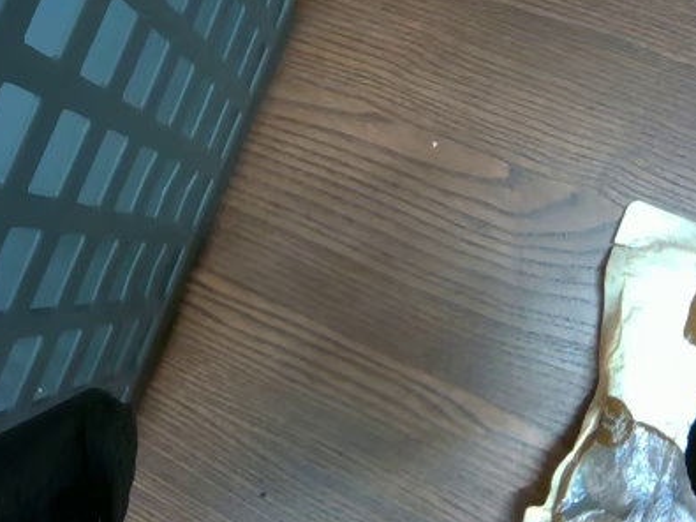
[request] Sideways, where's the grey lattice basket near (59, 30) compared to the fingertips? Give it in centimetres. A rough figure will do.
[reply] Probably 9 centimetres to the left.
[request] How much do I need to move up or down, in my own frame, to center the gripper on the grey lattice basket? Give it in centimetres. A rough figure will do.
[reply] Jog 5 centimetres up.
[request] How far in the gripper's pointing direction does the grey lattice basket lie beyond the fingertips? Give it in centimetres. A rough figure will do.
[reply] About 9 centimetres.
